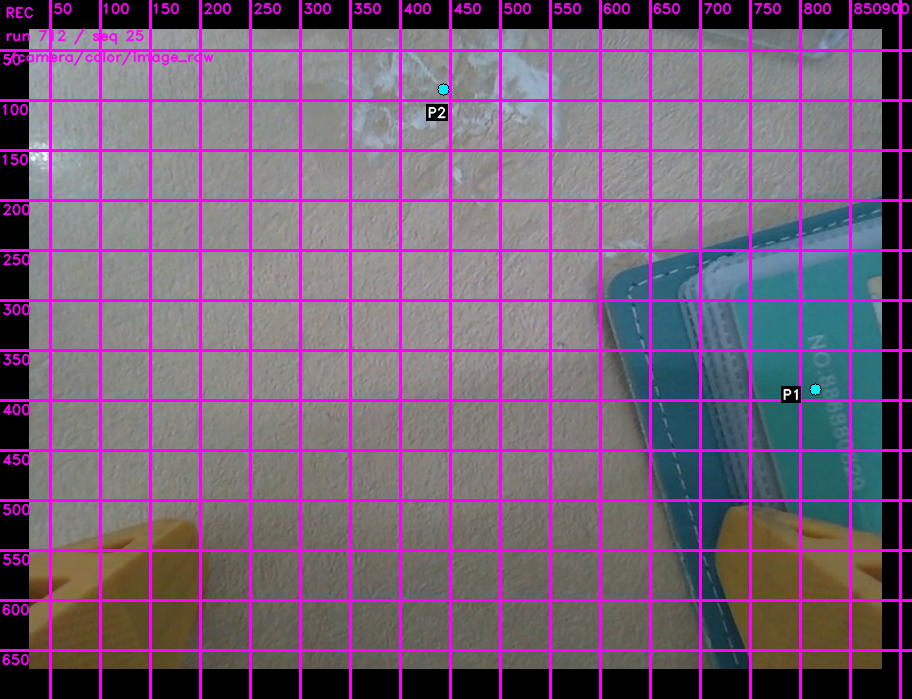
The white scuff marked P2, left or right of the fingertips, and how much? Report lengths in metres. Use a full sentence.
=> The side-to-side move that centers the gripper on the white scuff marked P2 is 0.003 m to the left.
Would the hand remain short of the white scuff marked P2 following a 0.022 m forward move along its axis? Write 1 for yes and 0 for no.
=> 1
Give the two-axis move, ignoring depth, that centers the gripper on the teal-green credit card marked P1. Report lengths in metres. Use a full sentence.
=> To center the teal-green credit card marked P1 on the tool axis, the gripper moves 0.061 m to the right and 0.027 m up.
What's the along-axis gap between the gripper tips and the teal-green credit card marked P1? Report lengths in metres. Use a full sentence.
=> In the gripper's forward direction, the gap from the tips to the teal-green credit card marked P1 measures 0.006 m.
